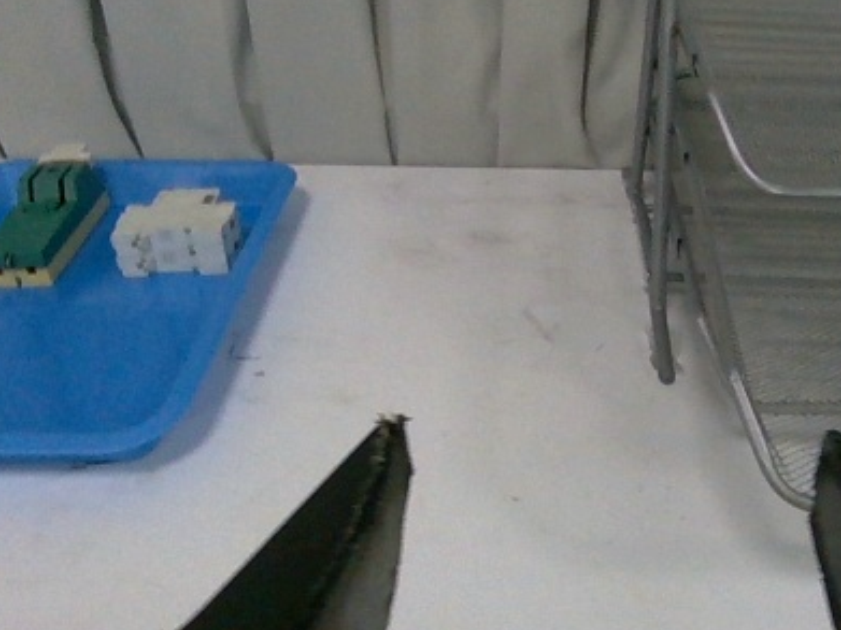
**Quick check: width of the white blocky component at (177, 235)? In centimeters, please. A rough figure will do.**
8 cm

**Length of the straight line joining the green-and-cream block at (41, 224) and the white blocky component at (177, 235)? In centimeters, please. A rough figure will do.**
10 cm

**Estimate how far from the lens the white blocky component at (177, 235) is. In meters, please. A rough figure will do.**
0.59 m

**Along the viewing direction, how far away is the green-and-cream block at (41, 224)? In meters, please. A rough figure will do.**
0.61 m

